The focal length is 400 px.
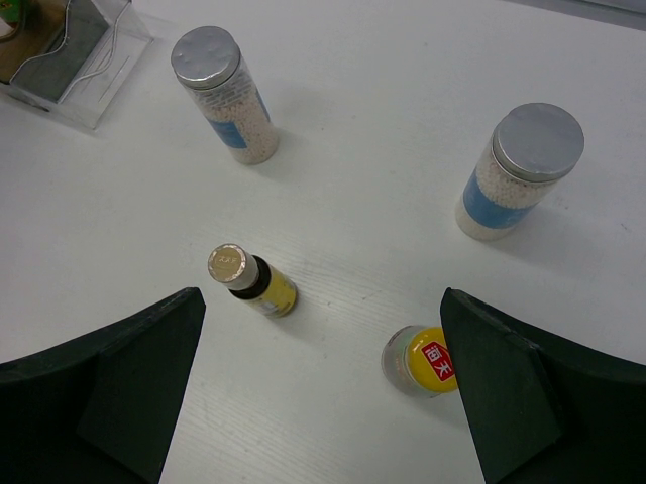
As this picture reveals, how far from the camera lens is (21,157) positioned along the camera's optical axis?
1.668 ft

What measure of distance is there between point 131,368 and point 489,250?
369 mm

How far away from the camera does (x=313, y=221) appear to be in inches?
16.89

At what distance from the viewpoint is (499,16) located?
1.553 feet

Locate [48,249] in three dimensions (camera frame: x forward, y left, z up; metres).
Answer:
(0.463, 0.318, -0.011)

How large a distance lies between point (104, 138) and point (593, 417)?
0.561m

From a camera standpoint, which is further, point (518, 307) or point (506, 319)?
point (518, 307)

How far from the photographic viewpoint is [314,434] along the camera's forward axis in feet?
1.206

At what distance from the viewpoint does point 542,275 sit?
38.1 centimetres

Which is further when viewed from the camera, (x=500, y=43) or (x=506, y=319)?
(x=500, y=43)

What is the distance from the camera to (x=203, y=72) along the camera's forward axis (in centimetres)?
32.2

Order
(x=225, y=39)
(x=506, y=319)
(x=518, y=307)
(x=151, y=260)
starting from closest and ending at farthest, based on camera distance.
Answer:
1. (x=506, y=319)
2. (x=225, y=39)
3. (x=518, y=307)
4. (x=151, y=260)

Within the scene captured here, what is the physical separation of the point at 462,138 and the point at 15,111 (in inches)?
22.86

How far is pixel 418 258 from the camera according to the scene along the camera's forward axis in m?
0.402

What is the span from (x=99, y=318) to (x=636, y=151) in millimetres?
592

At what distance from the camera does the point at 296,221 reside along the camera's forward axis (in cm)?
43.2

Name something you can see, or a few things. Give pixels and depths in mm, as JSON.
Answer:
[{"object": "tiny yellow-labelled bottle", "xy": [252, 280], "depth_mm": 287}]

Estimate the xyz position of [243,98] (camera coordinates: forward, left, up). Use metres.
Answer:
(0.360, 0.069, 0.129)
